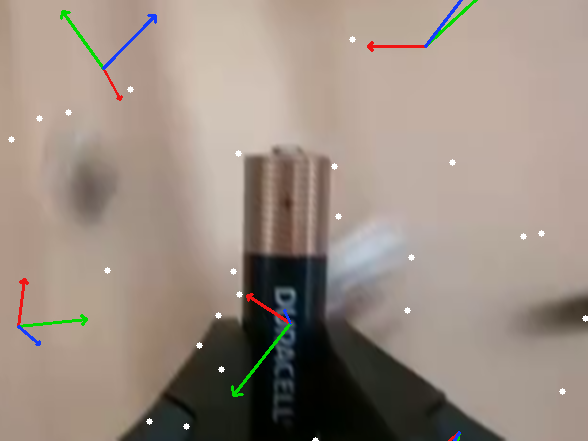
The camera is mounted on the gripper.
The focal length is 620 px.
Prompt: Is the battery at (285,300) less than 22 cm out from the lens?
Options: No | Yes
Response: Yes

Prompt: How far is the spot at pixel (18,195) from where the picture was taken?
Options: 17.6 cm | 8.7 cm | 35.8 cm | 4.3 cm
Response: 17.6 cm

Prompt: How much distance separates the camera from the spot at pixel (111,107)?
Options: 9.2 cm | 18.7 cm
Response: 18.7 cm

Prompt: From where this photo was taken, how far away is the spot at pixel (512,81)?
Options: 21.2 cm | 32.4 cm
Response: 21.2 cm

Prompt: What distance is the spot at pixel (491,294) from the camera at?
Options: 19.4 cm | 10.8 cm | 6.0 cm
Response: 19.4 cm

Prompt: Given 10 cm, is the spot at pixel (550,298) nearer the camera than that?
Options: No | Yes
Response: No

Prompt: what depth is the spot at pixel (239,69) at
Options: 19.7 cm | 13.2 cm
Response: 19.7 cm

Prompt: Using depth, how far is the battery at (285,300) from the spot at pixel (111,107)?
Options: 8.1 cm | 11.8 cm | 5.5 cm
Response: 11.8 cm

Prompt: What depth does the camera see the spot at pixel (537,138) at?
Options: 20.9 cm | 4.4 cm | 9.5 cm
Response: 20.9 cm

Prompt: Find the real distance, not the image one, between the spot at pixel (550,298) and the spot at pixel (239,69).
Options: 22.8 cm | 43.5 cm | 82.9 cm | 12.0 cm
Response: 12.0 cm

